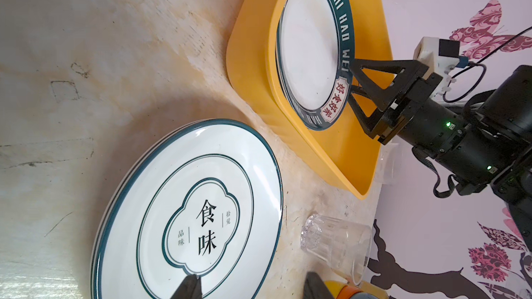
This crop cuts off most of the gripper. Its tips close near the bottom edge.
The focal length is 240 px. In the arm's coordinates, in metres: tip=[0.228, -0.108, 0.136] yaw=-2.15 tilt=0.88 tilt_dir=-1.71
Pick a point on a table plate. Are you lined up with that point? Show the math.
Table plate: pixel (125, 225)
Spot straight below the gripper: (130, 217)
Offset right in the picture ≈ -0.004 m
Offset up in the picture ≈ -0.005 m
Picture right, in the arm's axes = (cos(yaw), sin(yaw)) = (cos(-2.15), sin(-2.15)) = (-0.547, -0.837)
Picture up, in the arm's axes = (-sin(yaw), cos(yaw)) = (0.837, -0.547)
Move = offset right × picture right + offset up × picture up = -0.004 × (-0.547, -0.837) + (-0.005) × (0.837, -0.547) = (-0.002, 0.006) m
New position = tip + move = (0.228, -0.108) + (-0.002, 0.006) = (0.226, -0.102) m
Length of the move = √((-0.002)² + 0.006²) = 0.006 m
Lined up (within 0.02 m)? 0.006 < 0.02, so yes
